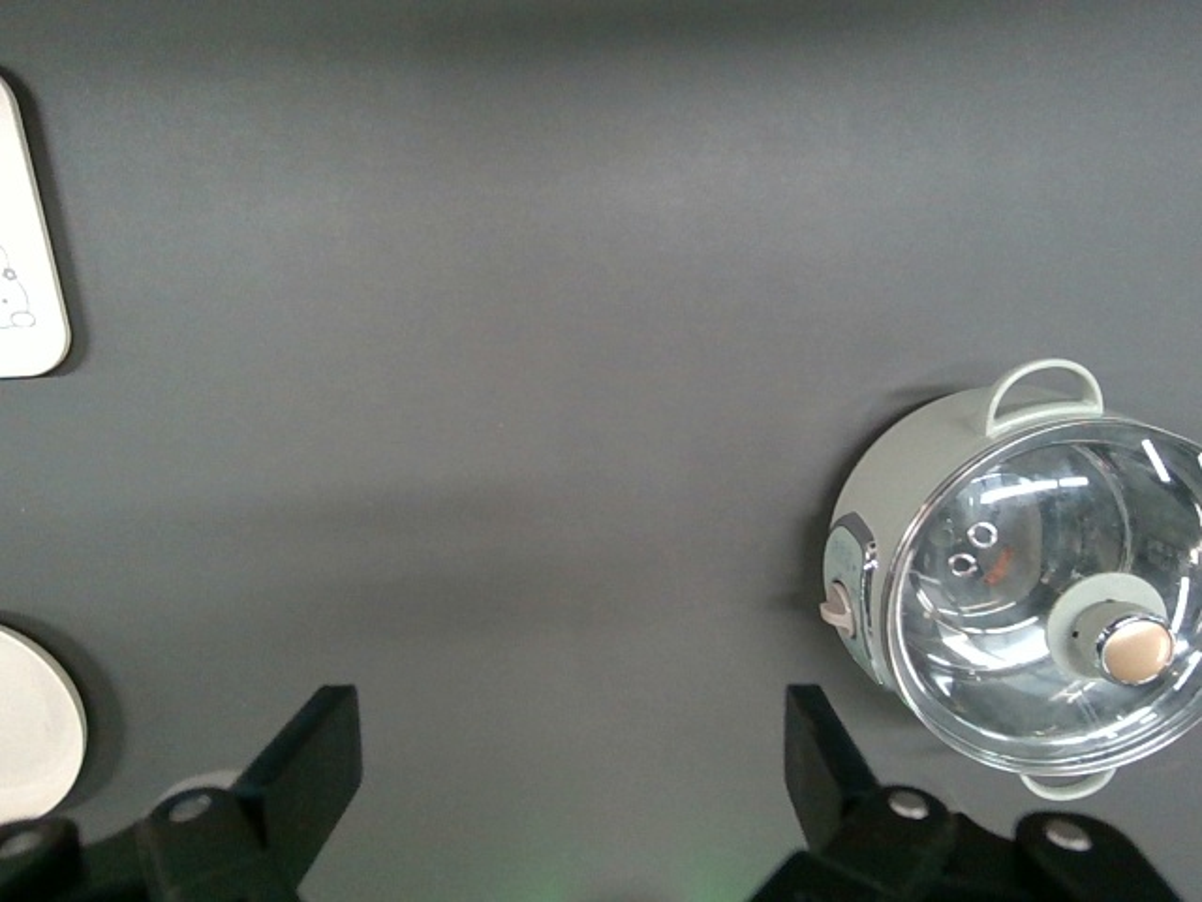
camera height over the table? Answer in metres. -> 0.556 m.
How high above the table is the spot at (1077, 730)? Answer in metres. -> 0.122 m.
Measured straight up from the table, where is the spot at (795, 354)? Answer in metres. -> 0.000 m.
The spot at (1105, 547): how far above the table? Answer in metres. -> 0.105 m.
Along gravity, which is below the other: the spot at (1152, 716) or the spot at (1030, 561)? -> The spot at (1030, 561).
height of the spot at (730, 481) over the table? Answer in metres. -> 0.000 m.
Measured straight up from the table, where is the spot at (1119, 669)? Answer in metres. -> 0.159 m.
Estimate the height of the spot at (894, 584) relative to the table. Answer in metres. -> 0.136 m.
